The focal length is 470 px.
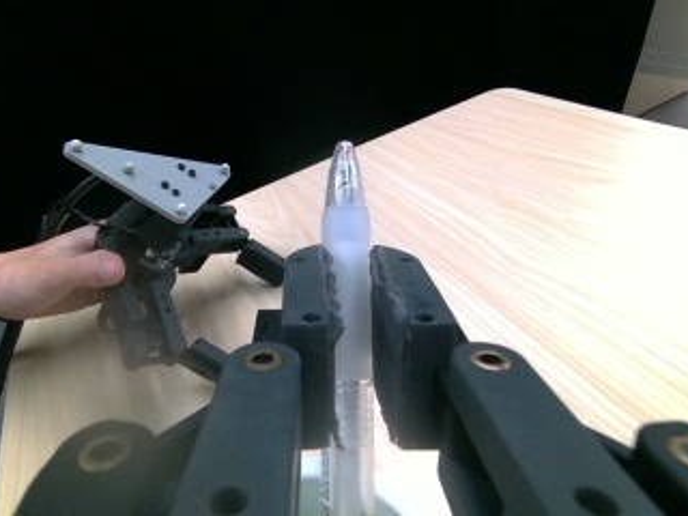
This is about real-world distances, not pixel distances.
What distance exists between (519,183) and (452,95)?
0.708m

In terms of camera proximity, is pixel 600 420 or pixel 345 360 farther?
pixel 600 420

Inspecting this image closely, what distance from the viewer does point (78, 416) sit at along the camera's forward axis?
0.969 ft

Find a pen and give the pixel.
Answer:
[347, 231]

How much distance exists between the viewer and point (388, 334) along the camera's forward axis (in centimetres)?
8.5

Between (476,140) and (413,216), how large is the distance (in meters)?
0.148

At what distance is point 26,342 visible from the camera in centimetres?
36.5

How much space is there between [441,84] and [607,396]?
35.76 inches

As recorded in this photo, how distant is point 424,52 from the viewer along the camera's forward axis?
980 mm

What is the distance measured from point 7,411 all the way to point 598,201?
0.467 metres

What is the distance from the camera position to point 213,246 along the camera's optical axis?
0.335 meters

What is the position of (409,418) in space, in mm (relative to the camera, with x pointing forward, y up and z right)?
(81, -27, 11)

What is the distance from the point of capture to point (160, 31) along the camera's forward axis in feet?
2.459

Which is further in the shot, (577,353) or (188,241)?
(188,241)

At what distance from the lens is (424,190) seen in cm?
44.2

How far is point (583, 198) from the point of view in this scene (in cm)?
38.8

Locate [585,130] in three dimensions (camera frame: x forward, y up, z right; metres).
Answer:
(0.480, 0.127, 0.238)

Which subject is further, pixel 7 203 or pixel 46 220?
pixel 7 203
